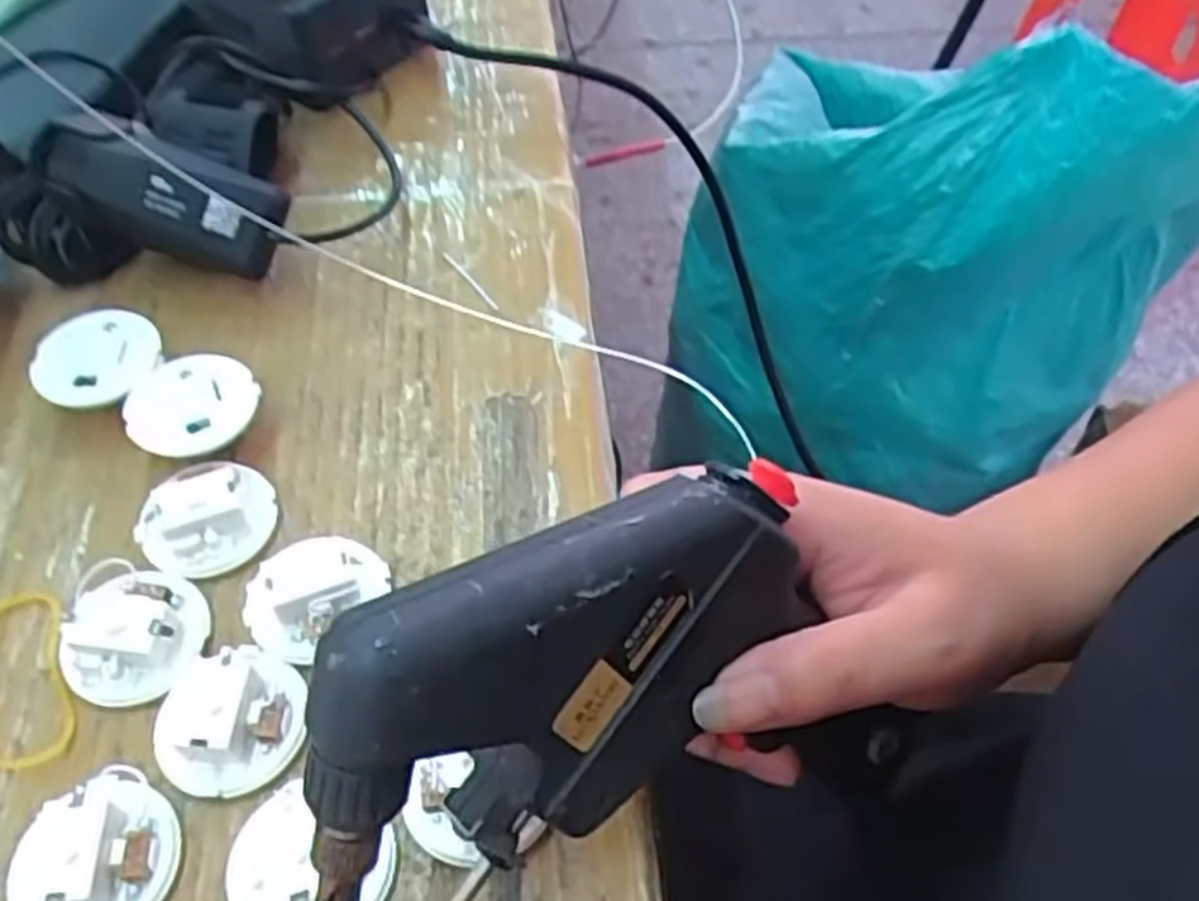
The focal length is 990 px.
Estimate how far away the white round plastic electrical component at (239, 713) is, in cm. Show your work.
Endpoints: (227, 646), (227, 800)
Real span ≈ 3.9 cm
Span in pixels = 800 − 646 = 154 px
Distance from the camera = focal length × real span ÷ span in pixels = 990 × 3.9 ÷ 154 = 25.1 cm
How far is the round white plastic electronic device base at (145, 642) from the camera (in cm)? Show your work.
Endpoints: (59, 633), (211, 633)
Real span ≈ 4.1 cm
Span in pixels = 211 − 59 = 152 px
Distance from the camera = focal length × real span ÷ span in pixels = 990 × 4.1 ÷ 152 = 26.7 cm
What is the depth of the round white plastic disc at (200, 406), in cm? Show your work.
Endpoints: (122, 405), (258, 405)
Real span ≈ 4.3 cm
Span in pixels = 258 − 122 = 136 px
Distance from the camera = focal length × real span ÷ span in pixels = 990 × 4.3 ÷ 136 = 31.3 cm
